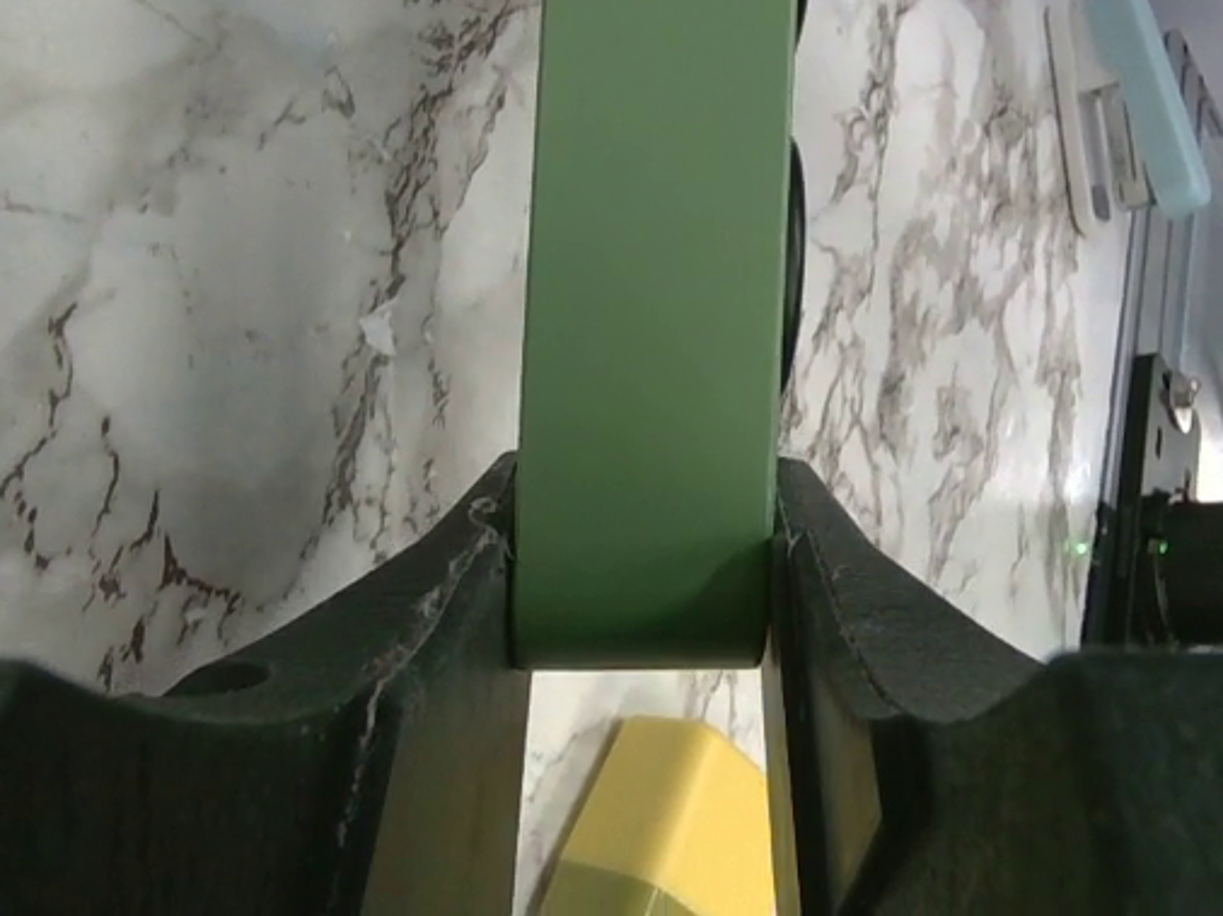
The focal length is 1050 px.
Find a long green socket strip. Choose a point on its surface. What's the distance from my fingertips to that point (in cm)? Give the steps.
Where the fingertips would meet: at (659, 481), depth ≈ 14.9 cm
Long green socket strip: at (646, 458), depth ≈ 11.8 cm
Ahead = object depth − fingertip depth = 11.8 − 14.9 = -3.1 cm
Right of the fingertips ≈ 0.0 cm
Down from the fingertips ≈ -0.6 cm
Total distance = √(ahead² + right² + down²) = √((-3.1)² + 0.0² + (-0.6)²) = 3.2 cm
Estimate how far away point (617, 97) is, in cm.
11.9
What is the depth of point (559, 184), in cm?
11.9
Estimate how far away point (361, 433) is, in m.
0.183
